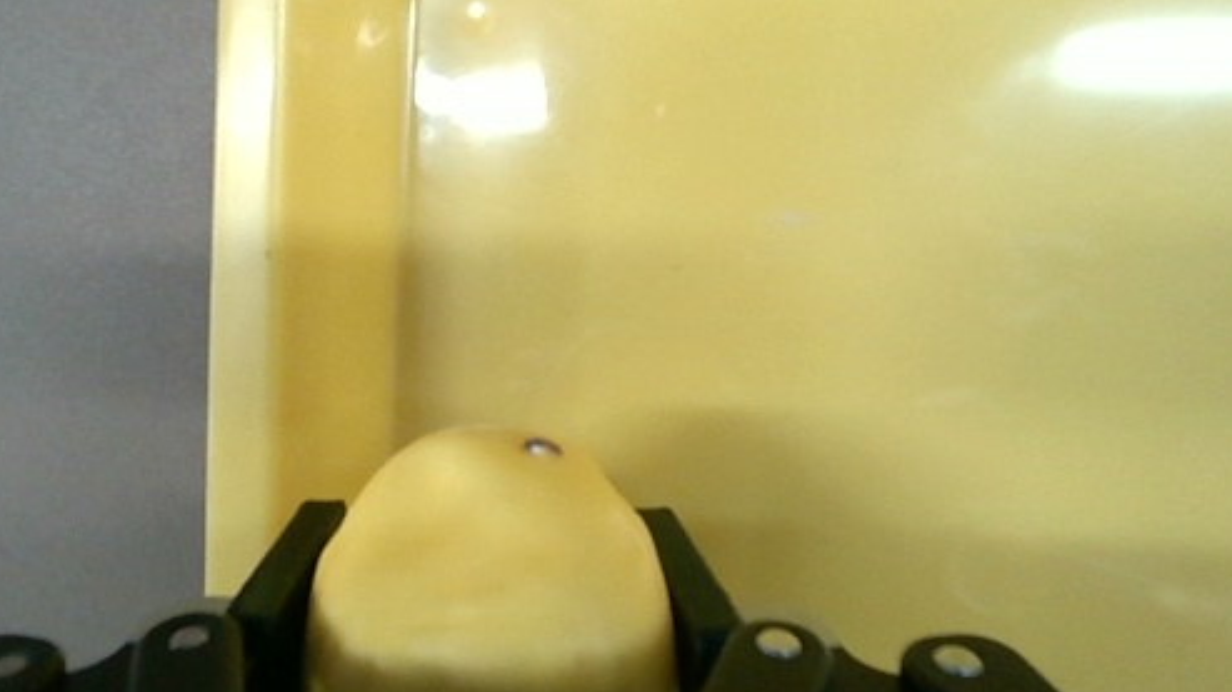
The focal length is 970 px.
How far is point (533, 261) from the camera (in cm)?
19.7
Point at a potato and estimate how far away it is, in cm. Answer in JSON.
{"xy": [491, 623], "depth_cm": 11.5}
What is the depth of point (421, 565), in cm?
12.4
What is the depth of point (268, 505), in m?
0.192
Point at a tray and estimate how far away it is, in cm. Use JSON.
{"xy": [813, 118], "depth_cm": 18.0}
